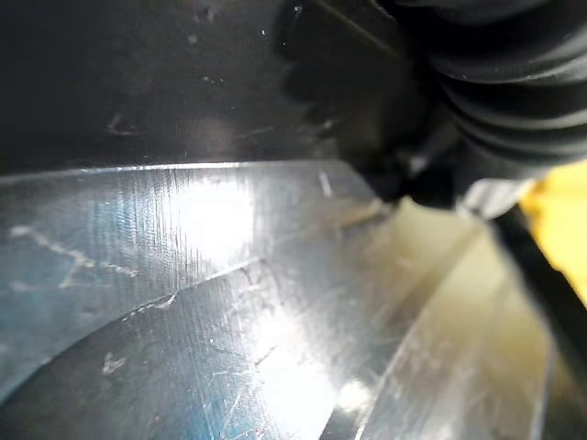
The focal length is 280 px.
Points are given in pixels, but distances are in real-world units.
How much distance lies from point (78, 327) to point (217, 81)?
0.245 feet

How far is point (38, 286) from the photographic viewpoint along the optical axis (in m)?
0.076

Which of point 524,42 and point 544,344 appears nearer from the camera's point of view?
point 524,42

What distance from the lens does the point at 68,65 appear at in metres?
0.062

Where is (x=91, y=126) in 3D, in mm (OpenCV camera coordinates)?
(-52, -25, 70)

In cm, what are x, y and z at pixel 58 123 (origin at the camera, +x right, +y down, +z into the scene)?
(-5.8, -2.5, 6.7)

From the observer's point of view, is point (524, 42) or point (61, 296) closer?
point (524, 42)

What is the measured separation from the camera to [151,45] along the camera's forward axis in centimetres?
6.0

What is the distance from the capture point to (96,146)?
0.074 m

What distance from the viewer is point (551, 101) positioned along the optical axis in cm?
6.1

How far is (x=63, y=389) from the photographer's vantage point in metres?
0.068

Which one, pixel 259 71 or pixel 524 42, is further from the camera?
pixel 259 71

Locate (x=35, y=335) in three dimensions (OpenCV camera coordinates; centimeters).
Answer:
(-6.7, 2.7, 7.0)

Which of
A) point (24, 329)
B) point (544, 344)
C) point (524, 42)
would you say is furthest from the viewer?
point (544, 344)

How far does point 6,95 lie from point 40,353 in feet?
0.200

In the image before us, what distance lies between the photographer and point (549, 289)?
0.501ft

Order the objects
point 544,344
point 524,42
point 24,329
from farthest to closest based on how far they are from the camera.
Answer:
point 544,344
point 24,329
point 524,42

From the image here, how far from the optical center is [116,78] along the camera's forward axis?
6.7cm

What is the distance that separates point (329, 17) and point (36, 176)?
0.094m

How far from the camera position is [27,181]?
81mm

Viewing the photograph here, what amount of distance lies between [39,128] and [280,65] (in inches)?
2.36

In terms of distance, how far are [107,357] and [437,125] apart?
12.7 cm
